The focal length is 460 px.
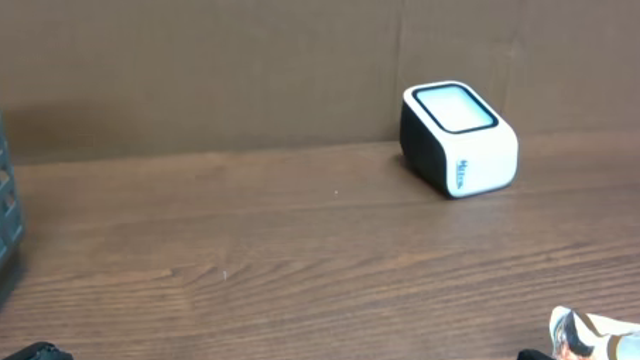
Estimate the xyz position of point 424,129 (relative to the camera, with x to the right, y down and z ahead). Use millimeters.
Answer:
(110, -53, 502)

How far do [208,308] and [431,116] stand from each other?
0.306 m

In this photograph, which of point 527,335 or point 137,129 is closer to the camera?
point 527,335

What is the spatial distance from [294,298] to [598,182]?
374 millimetres

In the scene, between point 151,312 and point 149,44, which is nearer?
point 151,312

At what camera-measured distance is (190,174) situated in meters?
0.562

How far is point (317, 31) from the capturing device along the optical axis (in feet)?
1.894

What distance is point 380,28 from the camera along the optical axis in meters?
0.581

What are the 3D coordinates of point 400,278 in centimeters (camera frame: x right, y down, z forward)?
(6.5, 8.1, 37.7)

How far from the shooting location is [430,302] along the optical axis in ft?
1.150

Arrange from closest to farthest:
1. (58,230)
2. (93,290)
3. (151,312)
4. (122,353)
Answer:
(122,353) < (151,312) < (93,290) < (58,230)

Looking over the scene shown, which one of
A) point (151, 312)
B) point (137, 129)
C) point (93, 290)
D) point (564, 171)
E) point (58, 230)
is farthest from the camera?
point (137, 129)

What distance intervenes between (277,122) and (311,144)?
0.056 m

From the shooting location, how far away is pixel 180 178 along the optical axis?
0.551m

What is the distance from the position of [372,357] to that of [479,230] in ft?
0.626

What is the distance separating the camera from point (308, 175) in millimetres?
551

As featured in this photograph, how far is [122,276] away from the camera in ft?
1.258

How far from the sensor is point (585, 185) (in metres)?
0.515

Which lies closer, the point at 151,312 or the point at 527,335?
the point at 527,335

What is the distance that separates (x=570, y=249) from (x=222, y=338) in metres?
0.306

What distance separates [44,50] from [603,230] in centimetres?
65.9

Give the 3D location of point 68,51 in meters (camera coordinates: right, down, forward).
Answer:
(-0.320, -0.163, 0.569)

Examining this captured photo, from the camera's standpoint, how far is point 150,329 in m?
0.326
